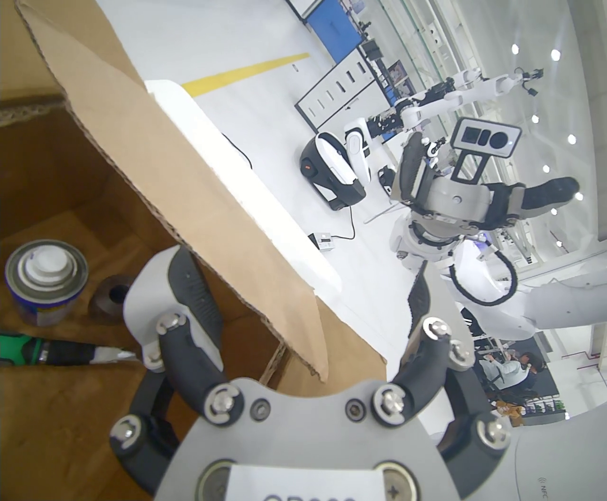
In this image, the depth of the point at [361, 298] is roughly 7 feet.
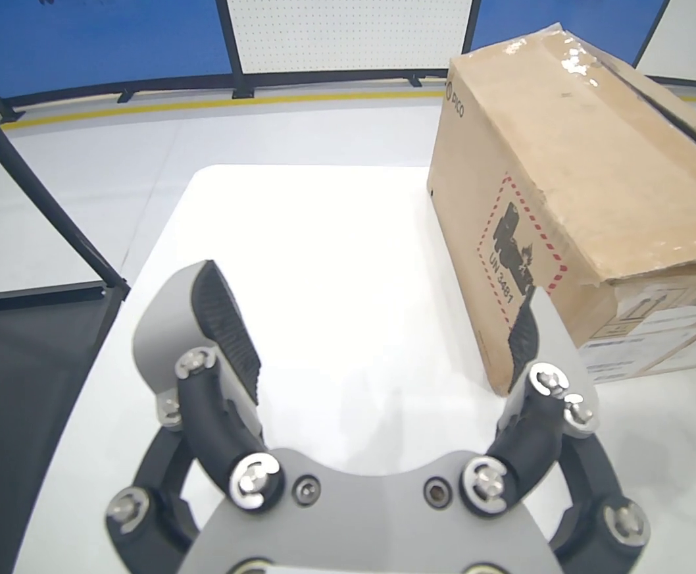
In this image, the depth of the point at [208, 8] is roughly 5 feet.
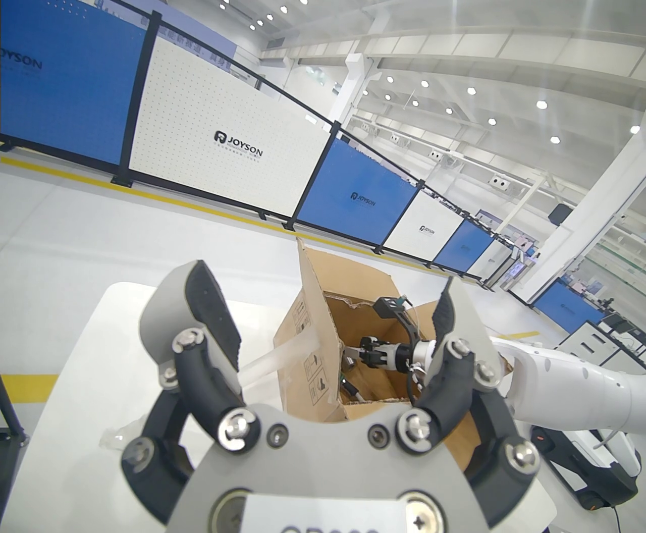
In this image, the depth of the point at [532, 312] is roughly 18 feet.
